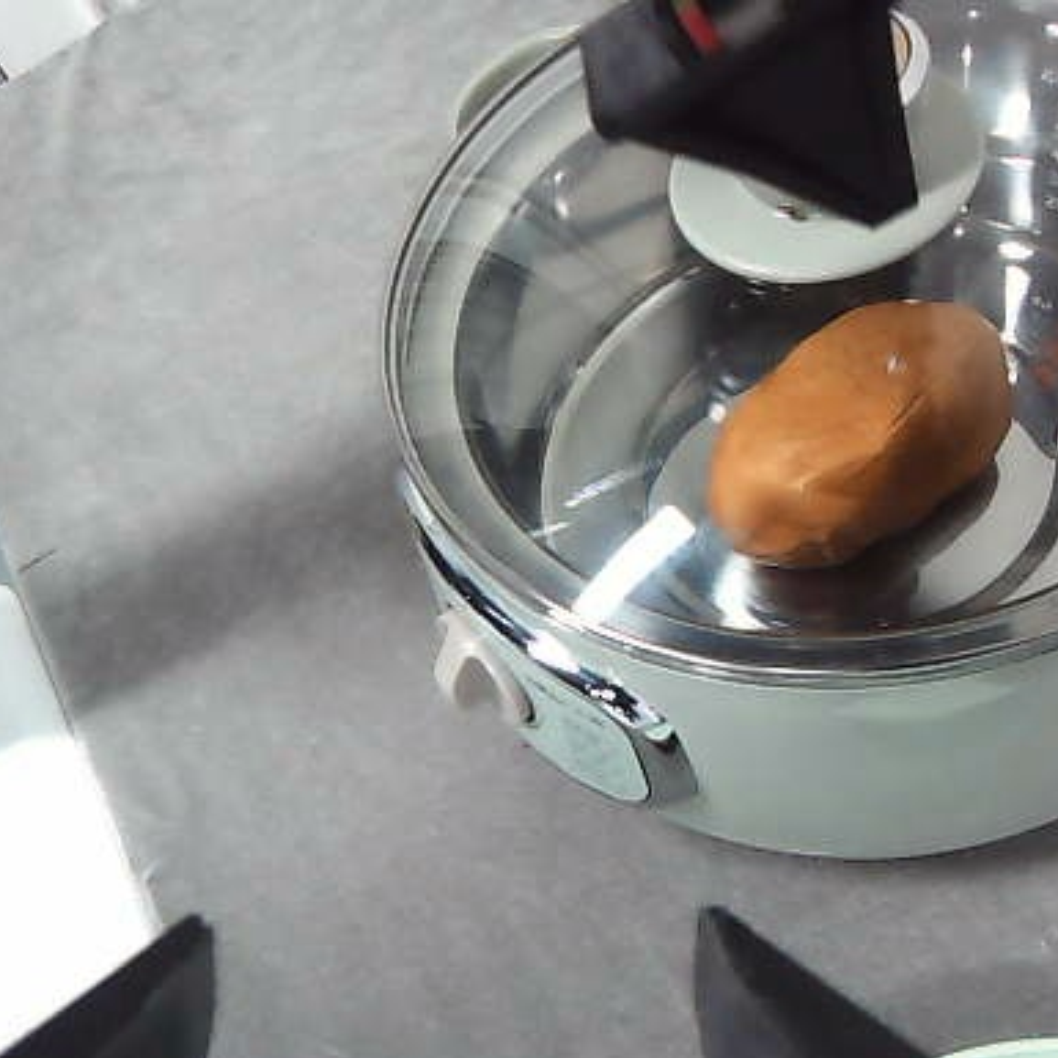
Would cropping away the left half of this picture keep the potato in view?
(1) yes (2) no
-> (1)
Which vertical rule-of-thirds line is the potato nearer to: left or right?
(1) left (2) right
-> (2)
